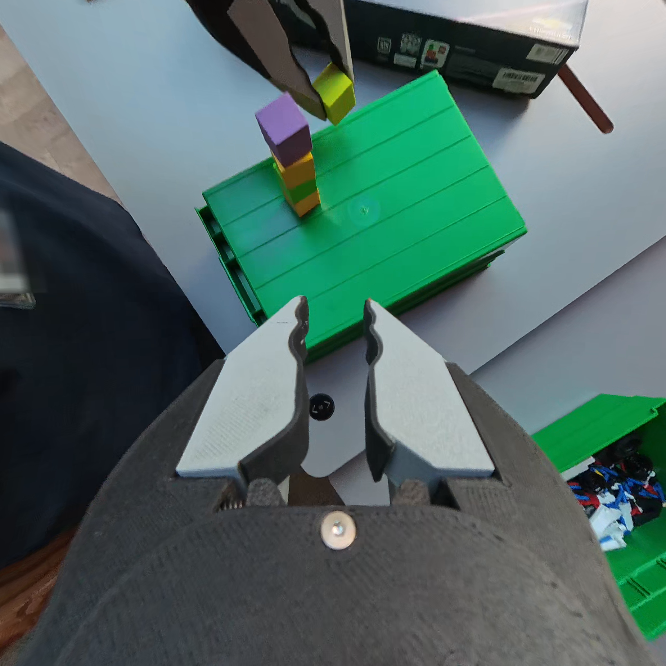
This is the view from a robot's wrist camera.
- sensor-to-surface at (610, 371) distance: 43.0 cm
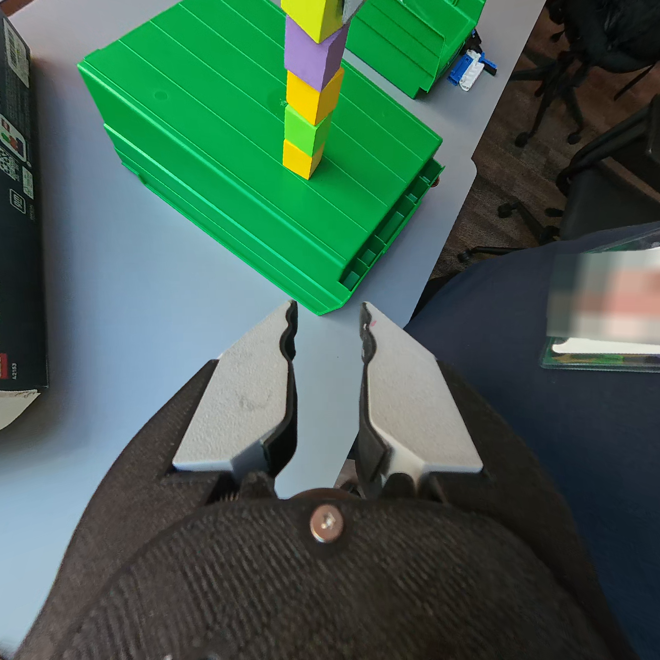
- sensor-to-upturned green bin at (228, 150) distance: 22.7 cm
